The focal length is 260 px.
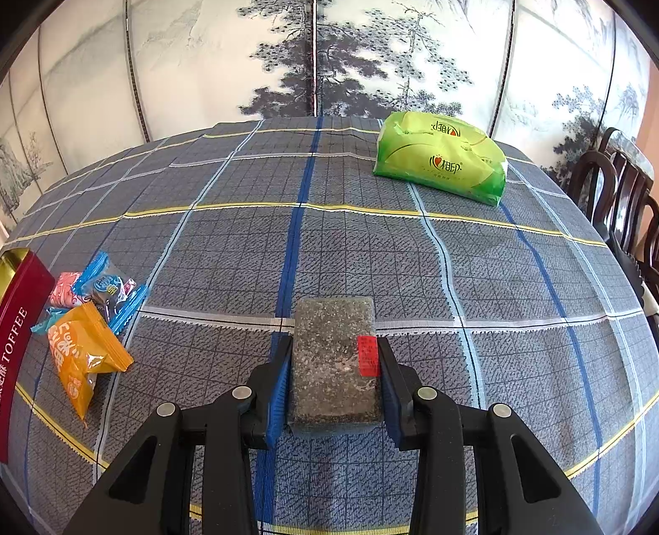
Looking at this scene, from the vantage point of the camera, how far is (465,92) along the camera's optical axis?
18.59 inches

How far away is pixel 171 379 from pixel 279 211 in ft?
0.483

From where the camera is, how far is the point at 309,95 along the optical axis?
0.483m

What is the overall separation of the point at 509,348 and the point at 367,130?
345mm

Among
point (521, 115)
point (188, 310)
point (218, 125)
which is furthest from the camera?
point (521, 115)

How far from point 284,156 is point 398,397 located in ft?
0.916

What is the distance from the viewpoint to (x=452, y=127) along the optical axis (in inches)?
8.68

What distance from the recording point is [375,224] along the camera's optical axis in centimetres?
19.4

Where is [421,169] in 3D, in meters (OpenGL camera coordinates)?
(0.086, 0.093, -0.220)

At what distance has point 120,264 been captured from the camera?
167mm

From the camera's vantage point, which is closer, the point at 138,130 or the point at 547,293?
the point at 547,293

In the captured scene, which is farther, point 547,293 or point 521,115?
point 521,115

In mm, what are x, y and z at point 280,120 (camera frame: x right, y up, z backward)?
(-87, 259, -394)

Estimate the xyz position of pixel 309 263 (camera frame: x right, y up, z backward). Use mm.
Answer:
(-13, 3, -167)

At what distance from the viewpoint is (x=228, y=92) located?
472 mm

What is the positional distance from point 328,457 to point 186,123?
0.739 meters

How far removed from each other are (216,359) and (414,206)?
7.58 inches

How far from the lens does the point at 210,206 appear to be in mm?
212

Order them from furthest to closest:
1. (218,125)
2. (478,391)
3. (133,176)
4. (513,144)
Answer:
(513,144)
(218,125)
(133,176)
(478,391)

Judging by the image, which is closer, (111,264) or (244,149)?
(111,264)

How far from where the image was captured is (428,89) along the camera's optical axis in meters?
0.476

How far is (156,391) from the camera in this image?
0.343 feet

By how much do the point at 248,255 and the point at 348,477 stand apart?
0.485 feet
